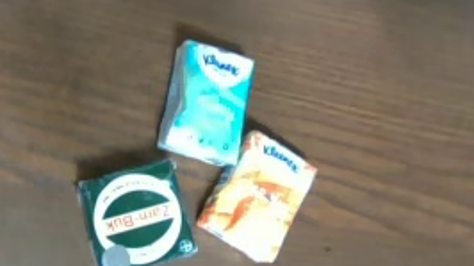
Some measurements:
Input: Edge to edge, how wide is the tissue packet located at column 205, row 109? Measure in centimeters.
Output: Approximately 5.2 cm.
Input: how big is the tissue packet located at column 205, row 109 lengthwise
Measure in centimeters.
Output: Best guess, 7.6 cm.
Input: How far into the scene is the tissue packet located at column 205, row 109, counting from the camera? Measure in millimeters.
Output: Somewhere near 375 mm.
